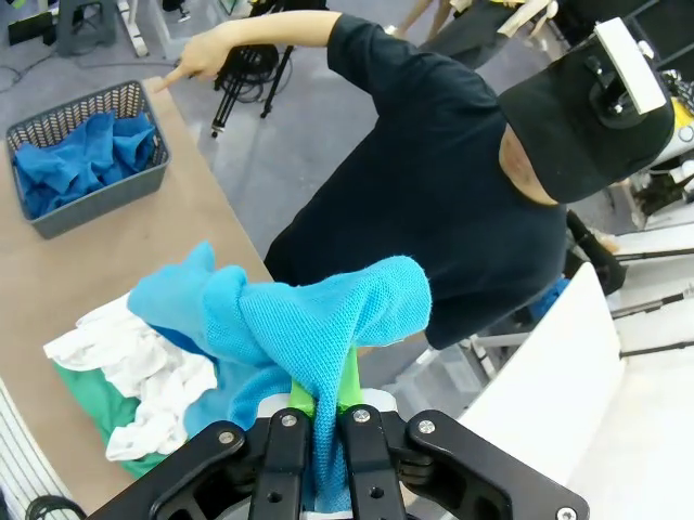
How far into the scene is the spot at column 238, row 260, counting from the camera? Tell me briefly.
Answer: I'd say 795 millimeters.
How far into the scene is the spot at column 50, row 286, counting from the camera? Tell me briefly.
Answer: I'd say 597 millimeters.
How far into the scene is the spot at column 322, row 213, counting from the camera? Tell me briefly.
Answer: I'd say 833 millimeters.
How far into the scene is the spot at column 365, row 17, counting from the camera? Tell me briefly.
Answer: I'd say 2557 millimeters.
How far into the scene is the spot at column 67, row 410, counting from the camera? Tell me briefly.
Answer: I'd say 561 millimeters.
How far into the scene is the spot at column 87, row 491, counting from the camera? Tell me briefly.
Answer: I'd say 533 millimeters.
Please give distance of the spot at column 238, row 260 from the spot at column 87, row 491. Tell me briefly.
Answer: Around 564 millimeters, point to point.
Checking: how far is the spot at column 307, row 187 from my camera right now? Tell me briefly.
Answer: The spot at column 307, row 187 sits about 1958 millimeters away.
